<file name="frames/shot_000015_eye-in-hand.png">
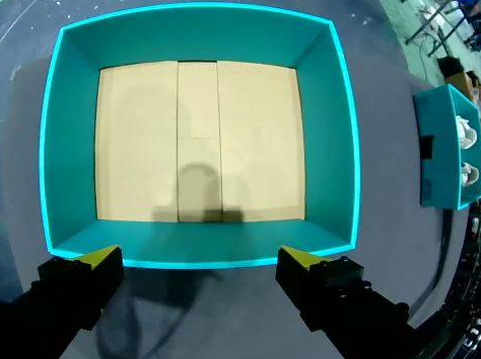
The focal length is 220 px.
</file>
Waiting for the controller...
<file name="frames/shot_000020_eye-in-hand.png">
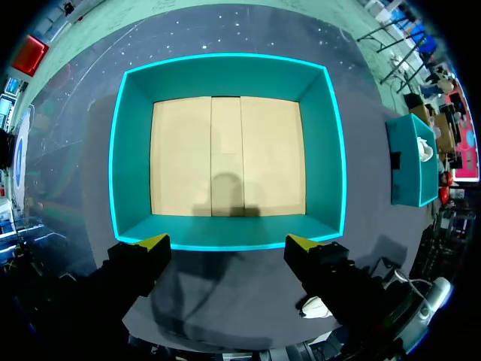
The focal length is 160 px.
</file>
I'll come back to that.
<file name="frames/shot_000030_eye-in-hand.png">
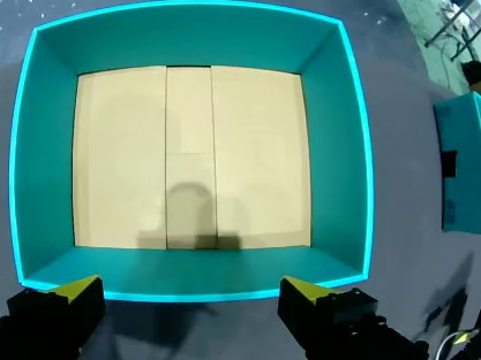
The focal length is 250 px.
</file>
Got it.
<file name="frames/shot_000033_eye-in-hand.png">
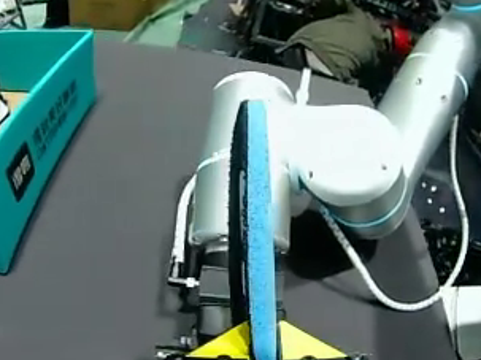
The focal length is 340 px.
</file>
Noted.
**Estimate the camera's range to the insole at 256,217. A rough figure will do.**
Roughly 10 centimetres.

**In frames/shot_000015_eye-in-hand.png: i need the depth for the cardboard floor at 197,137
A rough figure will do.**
Roughly 32 centimetres.

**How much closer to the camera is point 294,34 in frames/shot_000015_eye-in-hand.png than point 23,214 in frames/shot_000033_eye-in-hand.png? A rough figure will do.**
12 centimetres.

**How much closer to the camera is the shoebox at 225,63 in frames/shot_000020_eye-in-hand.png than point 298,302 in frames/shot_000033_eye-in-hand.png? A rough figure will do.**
17 centimetres.

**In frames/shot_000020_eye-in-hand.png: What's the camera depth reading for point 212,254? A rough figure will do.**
Roughly 34 centimetres.

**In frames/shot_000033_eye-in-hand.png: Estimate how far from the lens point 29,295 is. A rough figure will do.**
Roughly 32 centimetres.

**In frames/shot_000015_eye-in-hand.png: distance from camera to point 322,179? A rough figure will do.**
Roughly 31 centimetres.

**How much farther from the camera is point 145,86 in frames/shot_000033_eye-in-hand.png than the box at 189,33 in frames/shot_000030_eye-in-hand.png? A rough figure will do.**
39 centimetres.

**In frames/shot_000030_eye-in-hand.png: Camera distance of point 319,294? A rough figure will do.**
Roughly 8 centimetres.

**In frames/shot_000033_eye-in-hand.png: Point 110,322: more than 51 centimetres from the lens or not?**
Nope.

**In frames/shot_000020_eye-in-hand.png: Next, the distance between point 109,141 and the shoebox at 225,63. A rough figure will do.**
Roughly 35 centimetres.

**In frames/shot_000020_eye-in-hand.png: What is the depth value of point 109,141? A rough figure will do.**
Roughly 32 centimetres.

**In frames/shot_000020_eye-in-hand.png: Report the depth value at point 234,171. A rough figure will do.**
Roughly 33 centimetres.

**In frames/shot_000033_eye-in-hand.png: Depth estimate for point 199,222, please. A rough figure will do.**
Roughly 30 centimetres.

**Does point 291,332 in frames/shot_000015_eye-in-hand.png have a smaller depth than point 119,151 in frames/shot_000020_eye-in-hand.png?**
Nope.

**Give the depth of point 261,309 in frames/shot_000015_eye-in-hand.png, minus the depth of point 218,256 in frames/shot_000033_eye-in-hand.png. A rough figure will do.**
8 centimetres.

